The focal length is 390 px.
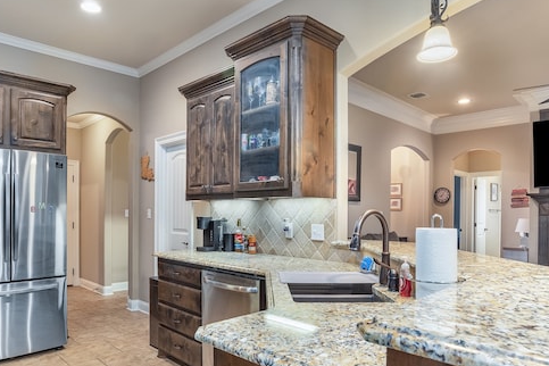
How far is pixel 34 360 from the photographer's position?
320 centimetres

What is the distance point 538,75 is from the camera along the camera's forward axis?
5005 millimetres

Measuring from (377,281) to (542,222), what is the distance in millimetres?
4273

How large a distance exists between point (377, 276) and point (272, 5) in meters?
2.44

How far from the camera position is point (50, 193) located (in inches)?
136

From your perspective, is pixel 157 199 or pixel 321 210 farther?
pixel 157 199

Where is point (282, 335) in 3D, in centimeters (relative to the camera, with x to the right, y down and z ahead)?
(2, 46, 115)

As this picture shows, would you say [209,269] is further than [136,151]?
No

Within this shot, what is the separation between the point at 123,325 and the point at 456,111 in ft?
19.9

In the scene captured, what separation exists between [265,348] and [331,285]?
47.2 inches

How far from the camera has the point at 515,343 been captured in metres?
0.55

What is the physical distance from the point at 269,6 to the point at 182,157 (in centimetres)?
187

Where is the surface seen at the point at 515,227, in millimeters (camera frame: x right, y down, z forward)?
(4033, 762, 6673)

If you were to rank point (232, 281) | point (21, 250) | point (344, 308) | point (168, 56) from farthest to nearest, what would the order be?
point (168, 56) → point (21, 250) → point (232, 281) → point (344, 308)

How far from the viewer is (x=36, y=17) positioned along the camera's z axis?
141 inches

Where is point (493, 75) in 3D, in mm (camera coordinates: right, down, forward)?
(2712, -1325, 4997)

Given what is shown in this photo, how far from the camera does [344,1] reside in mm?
2909

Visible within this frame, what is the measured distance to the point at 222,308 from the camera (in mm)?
2706

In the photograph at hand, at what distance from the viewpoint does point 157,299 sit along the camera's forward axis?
3400 mm

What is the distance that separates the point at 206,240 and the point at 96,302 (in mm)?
2657

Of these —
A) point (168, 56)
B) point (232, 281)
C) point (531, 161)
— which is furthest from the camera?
point (531, 161)

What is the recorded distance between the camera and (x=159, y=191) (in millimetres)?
4588

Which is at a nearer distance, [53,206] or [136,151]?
[53,206]
